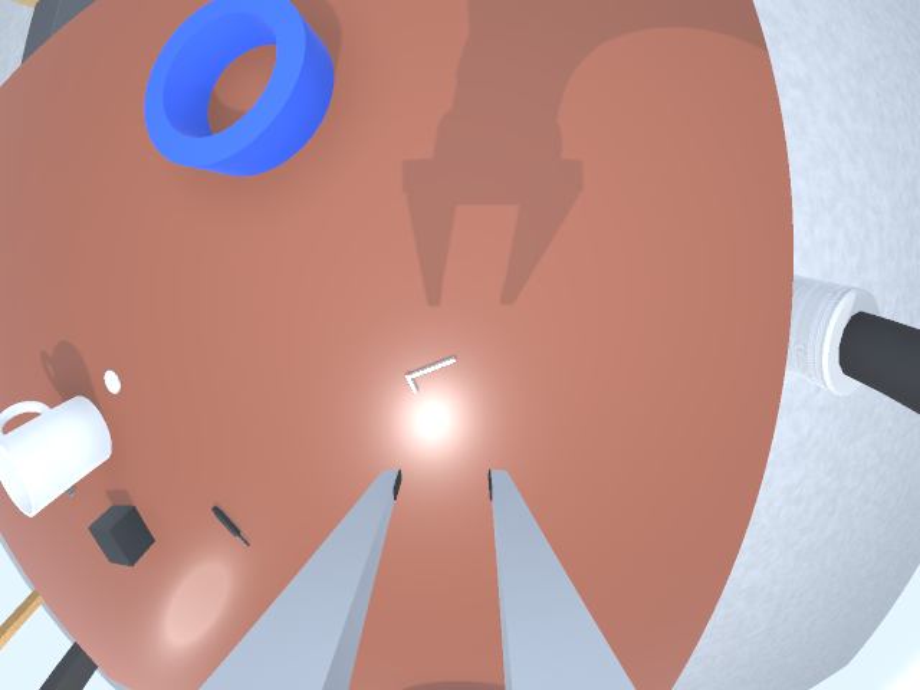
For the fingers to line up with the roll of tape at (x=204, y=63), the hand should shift 0.154 m left.
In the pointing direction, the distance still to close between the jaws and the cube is 0.067 m.
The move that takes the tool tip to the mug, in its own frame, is 0.317 m left, 0.043 m down and 0.029 m forward.
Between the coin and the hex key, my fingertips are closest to the hex key.
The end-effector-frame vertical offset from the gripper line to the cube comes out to 0.149 m down.
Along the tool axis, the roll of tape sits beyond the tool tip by 0.071 m.
